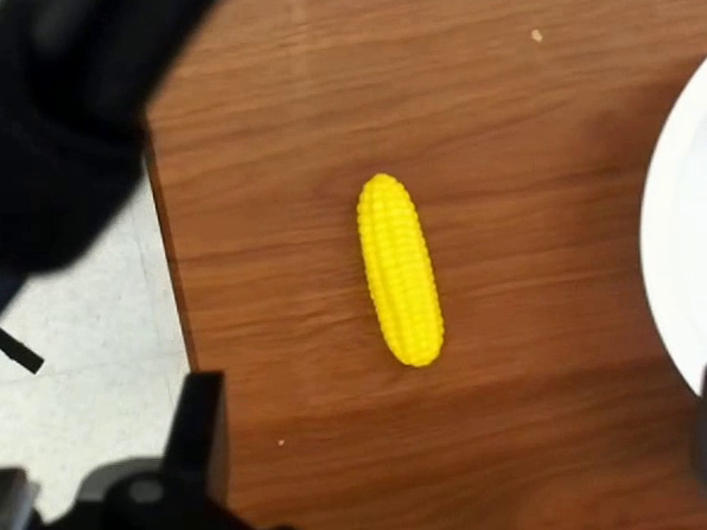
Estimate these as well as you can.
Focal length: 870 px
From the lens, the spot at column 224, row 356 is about 17.1 inches away.
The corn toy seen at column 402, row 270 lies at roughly 16.0 inches from the camera.
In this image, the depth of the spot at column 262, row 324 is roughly 17.1 inches.
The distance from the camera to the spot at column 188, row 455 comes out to 4.9 inches.
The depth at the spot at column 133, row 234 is 47.6 inches.
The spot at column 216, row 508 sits 4.3 inches from the camera.
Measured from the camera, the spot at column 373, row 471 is 17.4 inches away.
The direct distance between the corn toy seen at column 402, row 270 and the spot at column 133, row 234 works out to 34.3 inches.
